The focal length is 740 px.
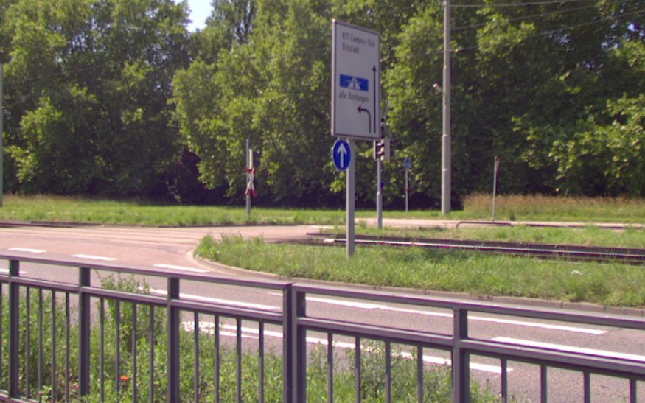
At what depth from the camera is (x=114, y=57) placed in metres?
65.0

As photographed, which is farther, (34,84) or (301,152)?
(34,84)

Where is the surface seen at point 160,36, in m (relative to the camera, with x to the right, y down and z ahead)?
(-15.97, -15.77, 70.57)

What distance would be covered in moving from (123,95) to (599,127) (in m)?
38.7

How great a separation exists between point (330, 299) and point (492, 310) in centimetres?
240

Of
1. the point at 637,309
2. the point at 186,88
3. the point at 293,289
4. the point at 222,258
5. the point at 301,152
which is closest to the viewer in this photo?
the point at 637,309

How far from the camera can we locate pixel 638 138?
38.8 m

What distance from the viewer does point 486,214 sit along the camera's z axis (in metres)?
35.8

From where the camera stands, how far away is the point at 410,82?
43.3m

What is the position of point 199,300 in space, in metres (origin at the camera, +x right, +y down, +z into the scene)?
(-1.80, 1.38, 10.53)

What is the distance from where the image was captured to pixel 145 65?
62.9m

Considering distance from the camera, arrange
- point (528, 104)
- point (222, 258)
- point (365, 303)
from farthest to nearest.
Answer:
point (528, 104), point (222, 258), point (365, 303)

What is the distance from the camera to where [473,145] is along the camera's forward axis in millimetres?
44042

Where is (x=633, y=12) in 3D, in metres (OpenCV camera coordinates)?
(17.59, -10.54, 43.84)

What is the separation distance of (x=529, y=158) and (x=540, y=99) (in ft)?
12.8

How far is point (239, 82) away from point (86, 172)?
18.1m

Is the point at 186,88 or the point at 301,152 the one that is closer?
the point at 301,152

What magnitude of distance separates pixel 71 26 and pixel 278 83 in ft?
95.3

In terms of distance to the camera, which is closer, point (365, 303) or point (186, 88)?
point (365, 303)

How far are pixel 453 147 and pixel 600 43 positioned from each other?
1129 cm

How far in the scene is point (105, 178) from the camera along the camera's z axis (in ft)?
207

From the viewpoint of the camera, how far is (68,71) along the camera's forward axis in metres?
62.8

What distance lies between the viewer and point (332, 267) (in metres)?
13.3
